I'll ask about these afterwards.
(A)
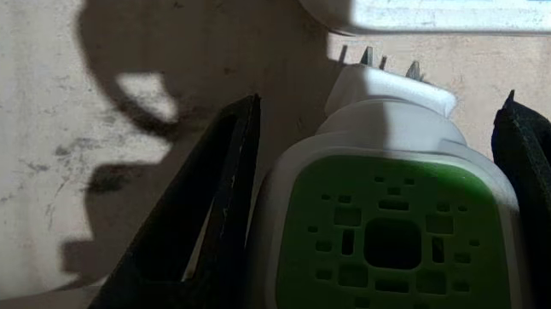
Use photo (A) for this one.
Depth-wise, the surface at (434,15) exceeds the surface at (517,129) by 5.6 cm.
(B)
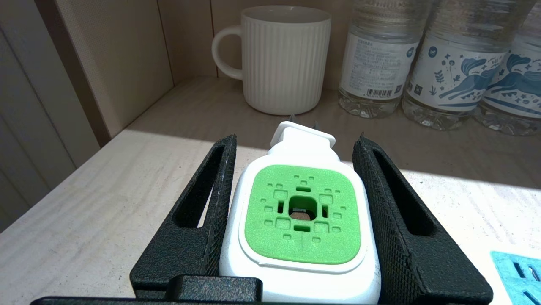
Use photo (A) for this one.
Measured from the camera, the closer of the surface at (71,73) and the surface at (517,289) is the surface at (517,289).
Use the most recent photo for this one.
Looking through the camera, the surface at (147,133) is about 27.5 cm away.
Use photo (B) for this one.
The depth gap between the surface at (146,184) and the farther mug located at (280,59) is 6.1 cm.
